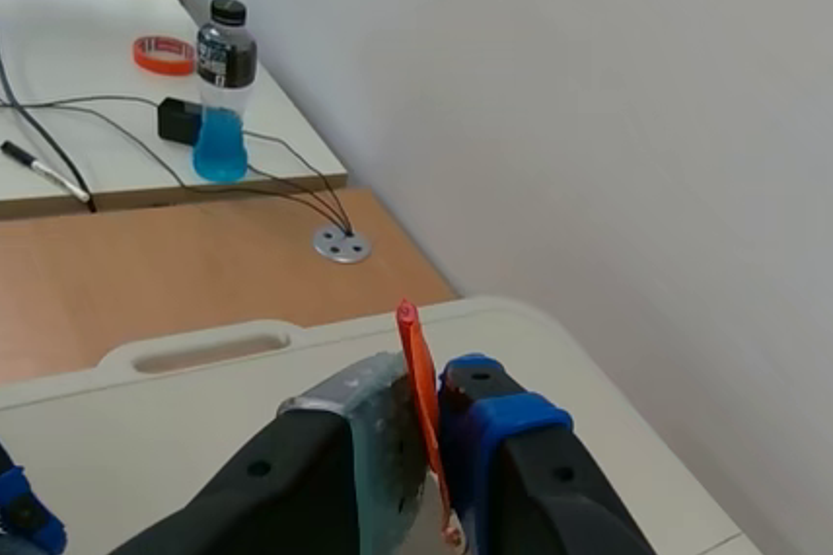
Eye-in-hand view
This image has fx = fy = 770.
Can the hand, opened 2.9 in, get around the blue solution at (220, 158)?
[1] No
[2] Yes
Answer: [2]
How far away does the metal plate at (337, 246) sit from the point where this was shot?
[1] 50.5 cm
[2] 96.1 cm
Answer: [2]
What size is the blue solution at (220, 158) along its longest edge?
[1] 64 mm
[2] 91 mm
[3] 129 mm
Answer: [2]
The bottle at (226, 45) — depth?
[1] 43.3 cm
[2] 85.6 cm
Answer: [2]
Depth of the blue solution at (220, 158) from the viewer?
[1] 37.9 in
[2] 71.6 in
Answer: [1]
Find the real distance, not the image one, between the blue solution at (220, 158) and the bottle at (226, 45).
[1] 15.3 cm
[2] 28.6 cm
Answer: [1]
